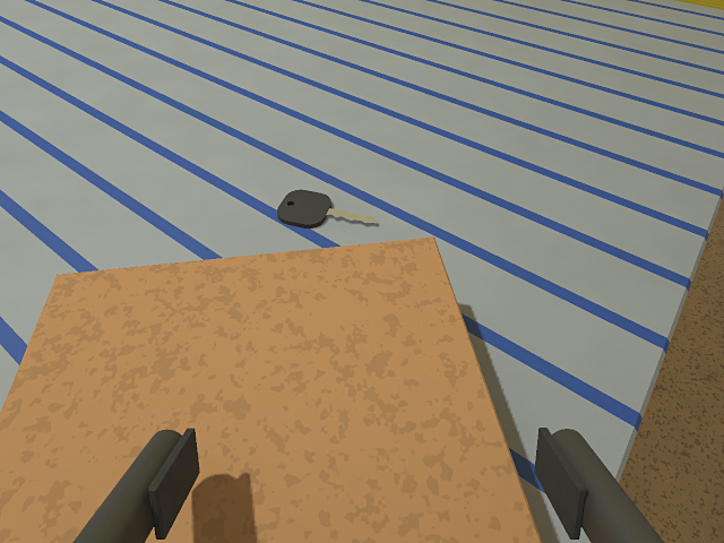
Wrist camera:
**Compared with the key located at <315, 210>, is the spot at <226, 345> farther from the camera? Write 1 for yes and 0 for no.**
0

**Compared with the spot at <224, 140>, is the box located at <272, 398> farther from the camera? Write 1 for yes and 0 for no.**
0

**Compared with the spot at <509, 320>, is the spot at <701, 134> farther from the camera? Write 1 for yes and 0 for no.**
1

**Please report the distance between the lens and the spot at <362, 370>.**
13.6 centimeters.

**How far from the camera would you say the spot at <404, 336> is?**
14.4 centimeters.

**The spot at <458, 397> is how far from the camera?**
13.0 centimeters.

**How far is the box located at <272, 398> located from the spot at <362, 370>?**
2.8 centimeters.

